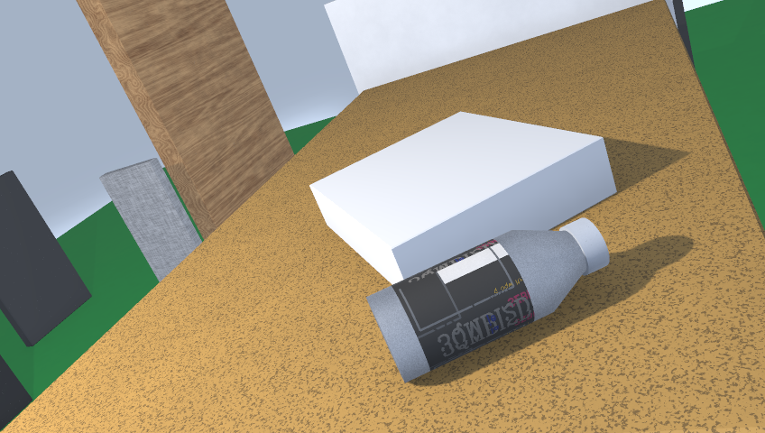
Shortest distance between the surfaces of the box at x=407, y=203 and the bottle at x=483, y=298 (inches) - 1.6 inches
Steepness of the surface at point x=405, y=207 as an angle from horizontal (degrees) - 0°
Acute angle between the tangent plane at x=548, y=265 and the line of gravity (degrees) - 25°
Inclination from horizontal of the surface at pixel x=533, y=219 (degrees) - 90°
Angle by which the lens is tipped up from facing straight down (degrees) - 69°
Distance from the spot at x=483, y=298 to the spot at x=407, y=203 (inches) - 5.9 inches
